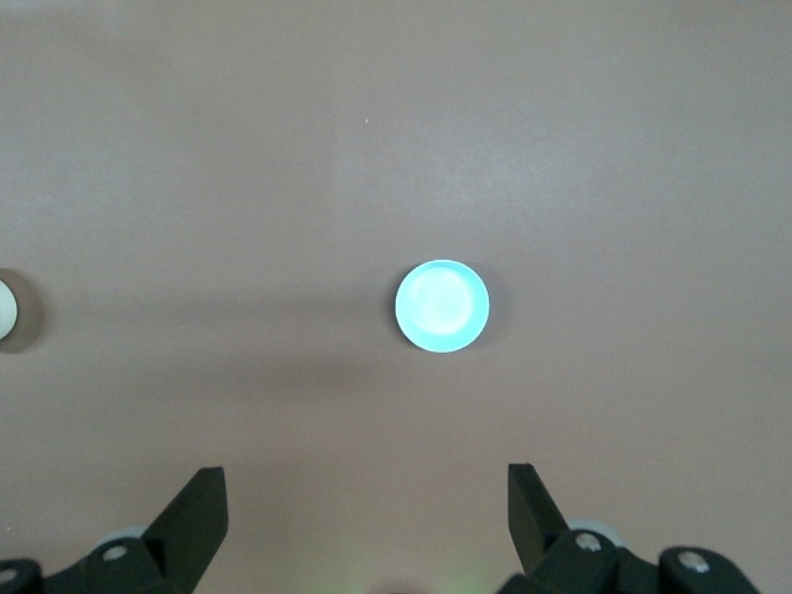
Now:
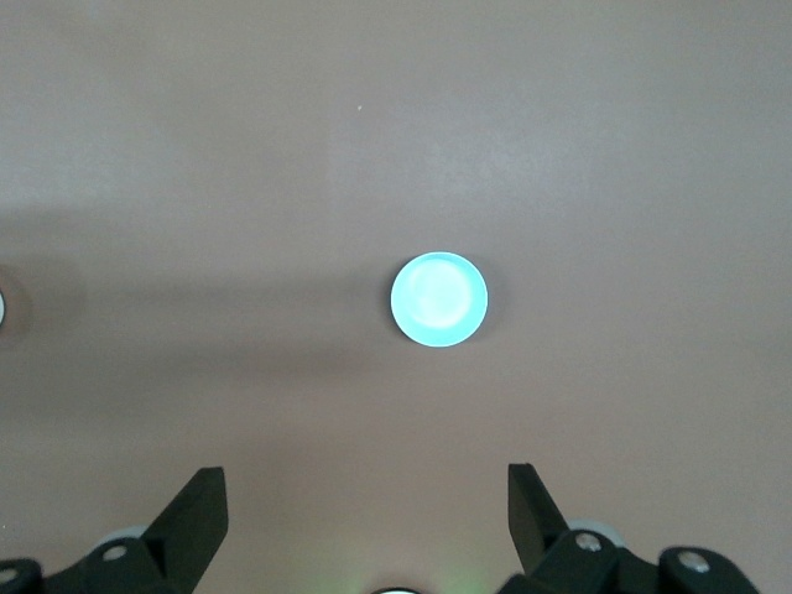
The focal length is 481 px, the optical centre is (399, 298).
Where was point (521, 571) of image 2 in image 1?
on the gripper
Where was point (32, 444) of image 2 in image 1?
[39, 448]
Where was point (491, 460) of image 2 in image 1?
[493, 465]
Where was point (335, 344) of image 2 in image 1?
[340, 350]
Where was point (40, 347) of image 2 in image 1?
[49, 351]
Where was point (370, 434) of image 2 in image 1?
[374, 439]
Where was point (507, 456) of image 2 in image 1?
[509, 460]
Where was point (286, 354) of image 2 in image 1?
[292, 359]
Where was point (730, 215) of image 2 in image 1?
[723, 227]
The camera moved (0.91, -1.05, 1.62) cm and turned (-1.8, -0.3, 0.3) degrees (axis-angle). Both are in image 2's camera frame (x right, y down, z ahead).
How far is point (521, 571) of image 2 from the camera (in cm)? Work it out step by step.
In image 1: it moves with the camera, so can't triangulate
Estimated depth ≈ 69.2 cm
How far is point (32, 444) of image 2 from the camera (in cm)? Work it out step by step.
In image 1: (39, 448)
Lens distortion: small
Without the rotation = (39, 448) rotated by (1.8, 0.3, -0.3) degrees = (47, 433)
Parallax in x = 47 − 32 = 15 px
Pixels from centre = 47 − 399 = -352 px
Depth = (focal length × move right − pixels from centre × move ahead) ÷ parallax = (481 × 0.91 − (-352) × 1.62) ÷ 15 = (437.71 − (-570.24)) ÷ 15 = 1007.95 ÷ 15 = 67.2 cm
